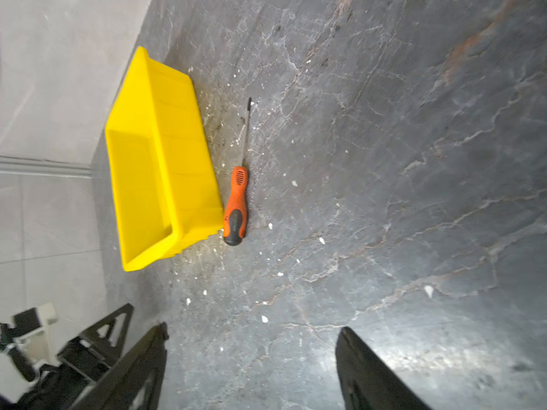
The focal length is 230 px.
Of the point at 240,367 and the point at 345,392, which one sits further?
the point at 240,367

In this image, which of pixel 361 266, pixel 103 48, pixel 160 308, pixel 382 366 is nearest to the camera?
pixel 382 366

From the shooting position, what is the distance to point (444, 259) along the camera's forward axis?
15.7cm

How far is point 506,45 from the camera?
14.0 cm

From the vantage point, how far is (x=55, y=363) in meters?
0.306

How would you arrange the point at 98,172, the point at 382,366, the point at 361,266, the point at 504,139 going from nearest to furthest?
the point at 382,366 < the point at 504,139 < the point at 361,266 < the point at 98,172

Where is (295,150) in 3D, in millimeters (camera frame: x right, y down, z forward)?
(19, -49, 225)

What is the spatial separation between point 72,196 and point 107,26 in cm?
56.9

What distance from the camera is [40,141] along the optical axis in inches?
24.47

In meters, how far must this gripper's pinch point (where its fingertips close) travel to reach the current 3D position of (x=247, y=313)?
0.189

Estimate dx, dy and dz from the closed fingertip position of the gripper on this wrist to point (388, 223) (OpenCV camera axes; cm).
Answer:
(9.3, -3.8, 8.3)

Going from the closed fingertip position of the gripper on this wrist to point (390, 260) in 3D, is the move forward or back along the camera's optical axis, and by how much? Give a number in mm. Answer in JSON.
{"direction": "forward", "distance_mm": 82}

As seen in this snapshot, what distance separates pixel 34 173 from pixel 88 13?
1.841 ft

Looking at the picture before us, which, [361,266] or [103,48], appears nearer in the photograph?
[361,266]

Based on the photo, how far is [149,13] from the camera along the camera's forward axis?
0.420 meters

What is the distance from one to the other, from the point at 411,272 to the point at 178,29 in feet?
1.429

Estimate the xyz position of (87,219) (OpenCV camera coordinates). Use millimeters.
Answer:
(-662, 47, 753)

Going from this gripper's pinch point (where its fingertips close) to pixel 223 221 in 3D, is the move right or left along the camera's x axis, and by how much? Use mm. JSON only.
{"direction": "left", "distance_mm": 55}

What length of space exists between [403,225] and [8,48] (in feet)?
2.416

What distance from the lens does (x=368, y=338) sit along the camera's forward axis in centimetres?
18.6

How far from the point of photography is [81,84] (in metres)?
0.525

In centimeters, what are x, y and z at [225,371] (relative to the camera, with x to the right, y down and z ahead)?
(-6.4, 20.3, 29.4)

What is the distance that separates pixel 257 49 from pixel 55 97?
606mm

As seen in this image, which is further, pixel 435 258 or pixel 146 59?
pixel 146 59

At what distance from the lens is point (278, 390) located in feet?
0.790

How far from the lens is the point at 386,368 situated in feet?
0.234

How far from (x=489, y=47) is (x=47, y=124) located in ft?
2.891
